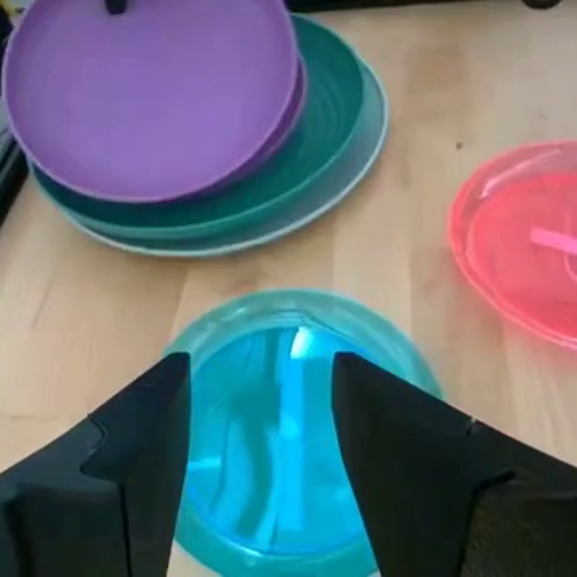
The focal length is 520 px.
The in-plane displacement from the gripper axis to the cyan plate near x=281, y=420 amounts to 0.9 inches right and 4.0 inches down.
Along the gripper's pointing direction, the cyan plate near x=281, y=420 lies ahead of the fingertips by 5.6 inches.
